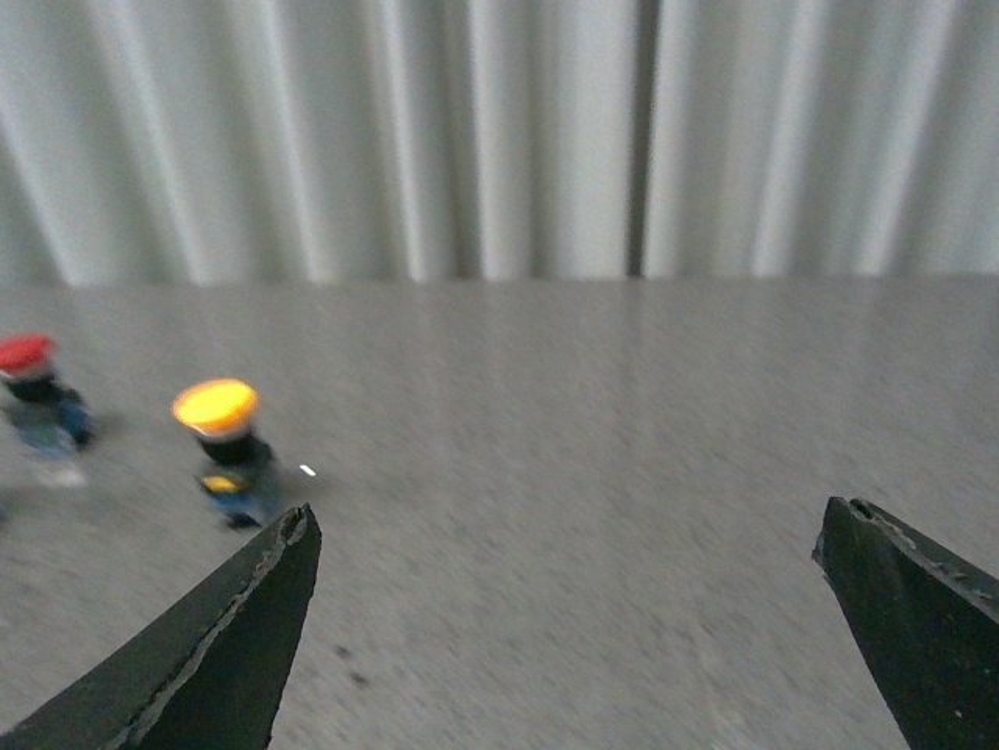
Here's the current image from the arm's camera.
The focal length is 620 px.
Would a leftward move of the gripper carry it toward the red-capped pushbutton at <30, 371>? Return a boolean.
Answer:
True
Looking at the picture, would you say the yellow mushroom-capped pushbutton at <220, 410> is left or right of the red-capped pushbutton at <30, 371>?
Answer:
right
